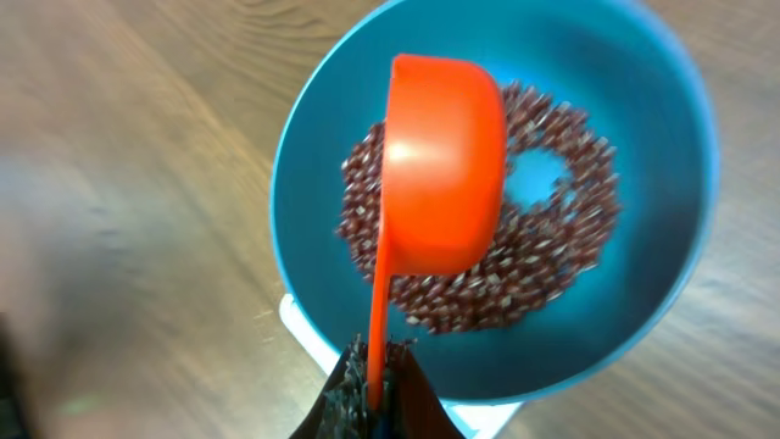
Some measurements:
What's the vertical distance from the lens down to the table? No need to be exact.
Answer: Roughly 24 cm.
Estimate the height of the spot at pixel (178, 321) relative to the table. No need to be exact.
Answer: Roughly 0 cm.
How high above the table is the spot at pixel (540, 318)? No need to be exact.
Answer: Roughly 5 cm.
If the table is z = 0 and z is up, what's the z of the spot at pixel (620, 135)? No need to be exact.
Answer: Roughly 6 cm.
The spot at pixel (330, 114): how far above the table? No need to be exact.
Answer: Roughly 9 cm.
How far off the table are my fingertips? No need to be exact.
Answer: Roughly 15 cm.
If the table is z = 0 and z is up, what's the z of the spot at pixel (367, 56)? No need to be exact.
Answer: Roughly 9 cm.
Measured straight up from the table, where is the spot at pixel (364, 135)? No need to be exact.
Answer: Roughly 6 cm.
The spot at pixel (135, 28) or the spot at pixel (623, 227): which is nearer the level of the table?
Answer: The spot at pixel (135, 28).
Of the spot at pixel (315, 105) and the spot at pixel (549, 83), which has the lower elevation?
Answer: The spot at pixel (549, 83).
